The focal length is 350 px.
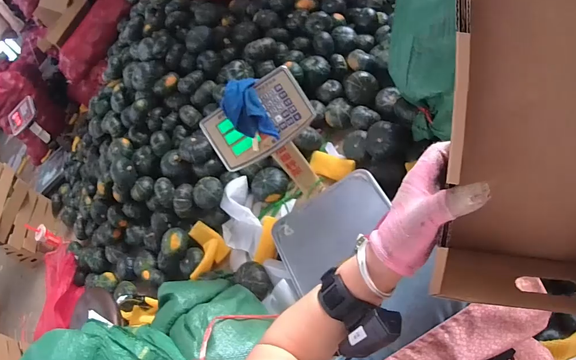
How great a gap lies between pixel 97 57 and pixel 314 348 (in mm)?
1952

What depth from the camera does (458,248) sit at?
1.092 ft

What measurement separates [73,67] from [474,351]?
6.604 feet

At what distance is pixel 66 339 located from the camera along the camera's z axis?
0.652 m

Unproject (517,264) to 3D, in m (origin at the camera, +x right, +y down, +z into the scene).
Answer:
(0.234, 0.088, 0.299)

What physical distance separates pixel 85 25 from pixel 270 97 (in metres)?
1.578

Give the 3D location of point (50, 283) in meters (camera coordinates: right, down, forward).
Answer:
(-1.057, 0.445, 1.238)

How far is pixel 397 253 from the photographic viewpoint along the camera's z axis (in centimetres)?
29.0

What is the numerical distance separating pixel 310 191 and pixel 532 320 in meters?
0.683

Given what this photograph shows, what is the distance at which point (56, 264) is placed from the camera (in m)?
1.313

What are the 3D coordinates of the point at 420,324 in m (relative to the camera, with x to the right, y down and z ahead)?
(0.166, 0.184, 0.397)

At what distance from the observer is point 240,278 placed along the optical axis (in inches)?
35.62

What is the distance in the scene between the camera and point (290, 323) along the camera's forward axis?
0.350 meters

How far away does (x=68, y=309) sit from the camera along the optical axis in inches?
44.40

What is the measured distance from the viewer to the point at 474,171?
30.4cm

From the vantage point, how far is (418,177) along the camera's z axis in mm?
302
